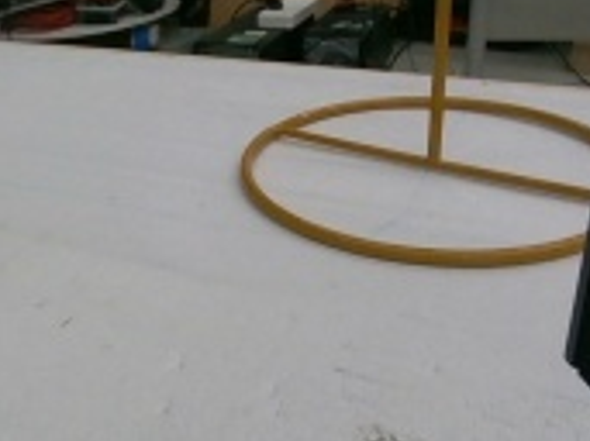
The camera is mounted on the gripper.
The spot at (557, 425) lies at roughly 0.19 metres from the camera.
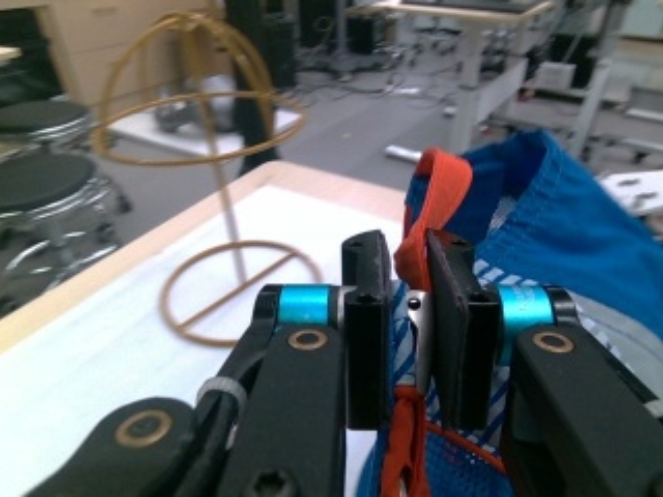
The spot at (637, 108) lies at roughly 2.87 metres from the camera.
